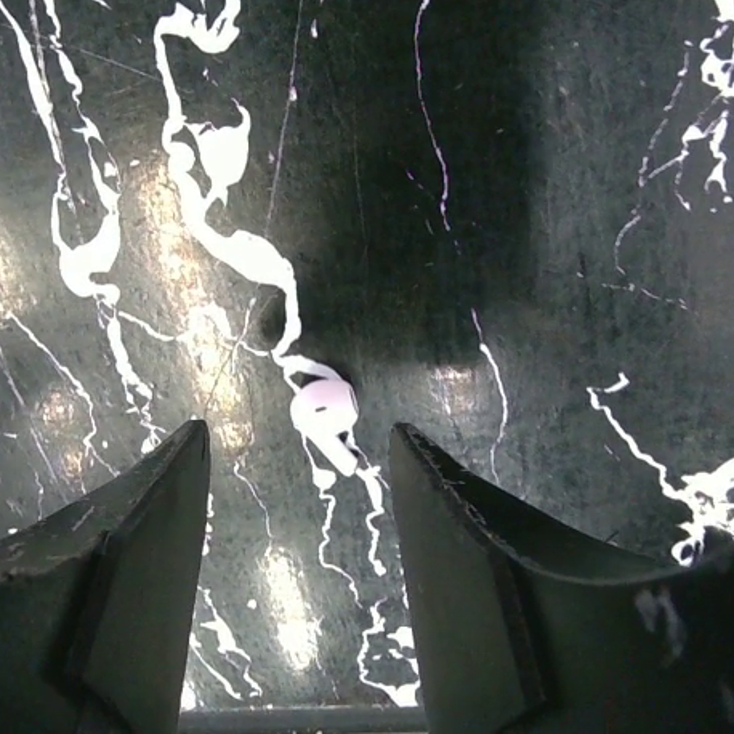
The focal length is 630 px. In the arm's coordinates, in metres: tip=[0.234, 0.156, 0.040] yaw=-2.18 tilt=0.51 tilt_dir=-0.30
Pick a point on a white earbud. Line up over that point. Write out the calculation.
White earbud: at (322, 409)
Spot straight below the gripper: (315, 382)
Offset right in the picture ~ 0.003 m
Offset up in the picture ~ -0.009 m
Picture right, in the arm's axes = (cos(yaw), sin(yaw)) = (cos(-2.18), sin(-2.18)) = (-0.572, -0.820)
Picture up, in the arm's axes = (-sin(yaw), cos(yaw)) = (0.820, -0.572)
Move = offset right * picture right + offset up * picture up = 0.003 * (-0.572, -0.820) + (-0.009) * (0.820, -0.572) = (-0.009, 0.003) m
New position = tip + move = (0.234, 0.156) + (-0.009, 0.003) = (0.225, 0.159) m
Distance to move = sqrt((-0.009)**2 + 0.003**2) = 0.009 m
Lined up before the move (within 0.02 m)? 0.009 < 0.02, so yes
